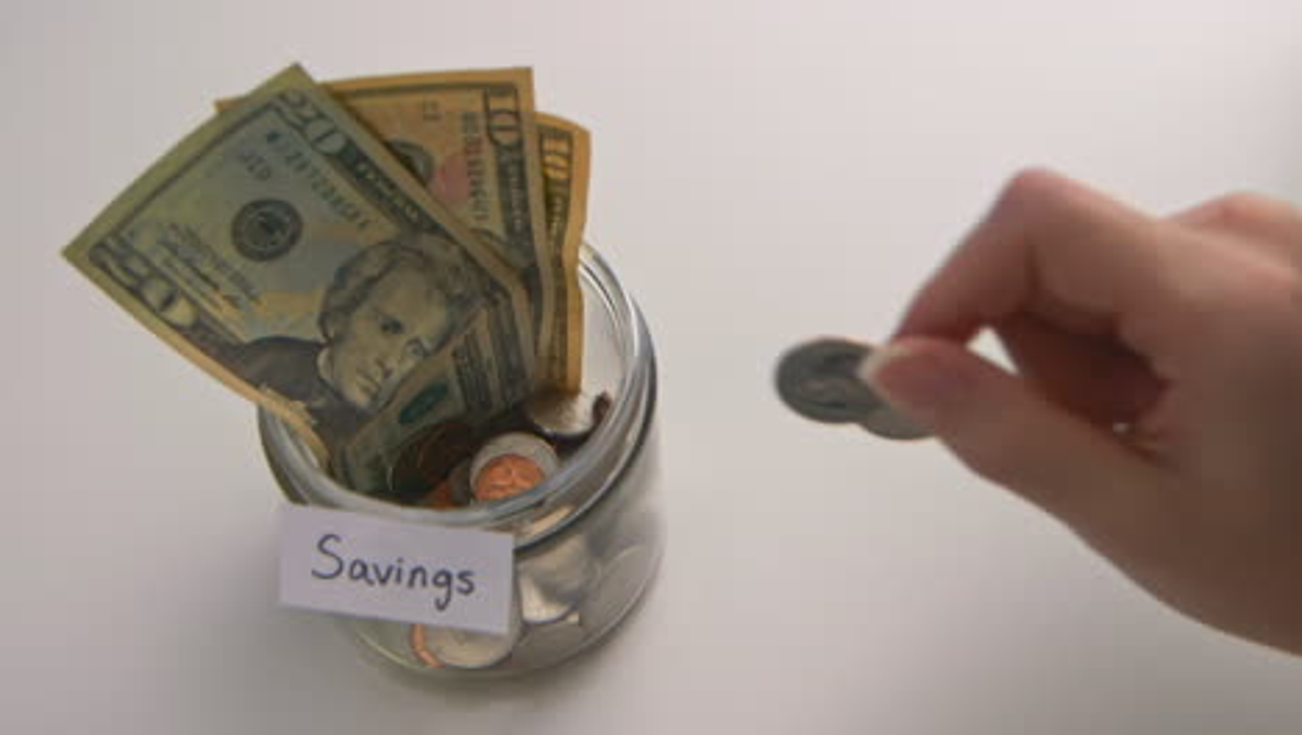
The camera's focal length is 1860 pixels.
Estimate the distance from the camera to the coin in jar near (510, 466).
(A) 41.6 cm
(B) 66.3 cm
A
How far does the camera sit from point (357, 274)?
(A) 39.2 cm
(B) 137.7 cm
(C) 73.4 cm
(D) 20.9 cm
A
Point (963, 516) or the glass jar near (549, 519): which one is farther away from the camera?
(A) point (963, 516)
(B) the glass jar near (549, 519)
A
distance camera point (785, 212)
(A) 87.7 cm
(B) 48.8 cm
B
